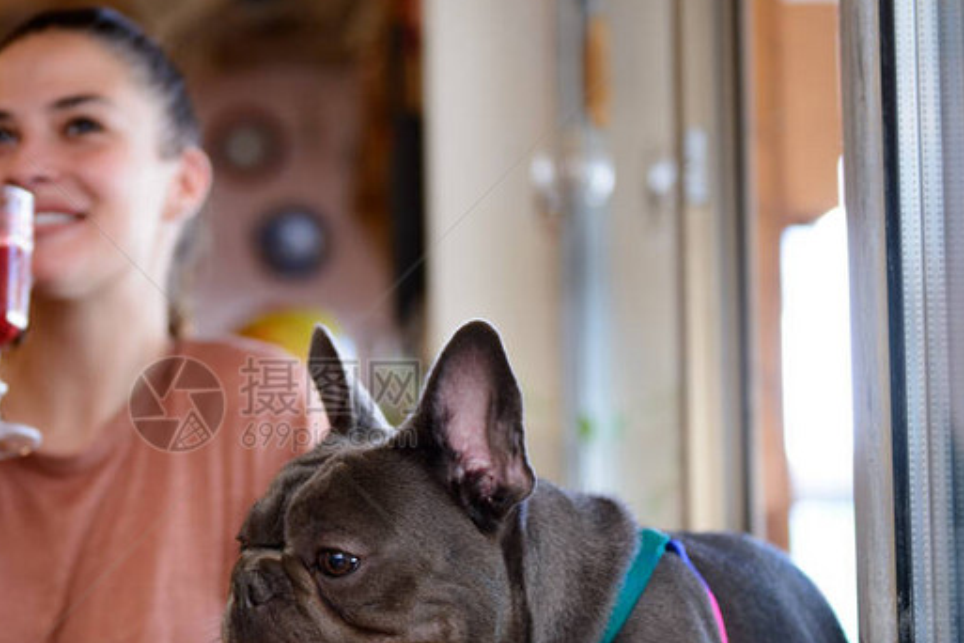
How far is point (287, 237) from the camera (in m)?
4.766
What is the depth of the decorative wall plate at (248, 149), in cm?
466.0
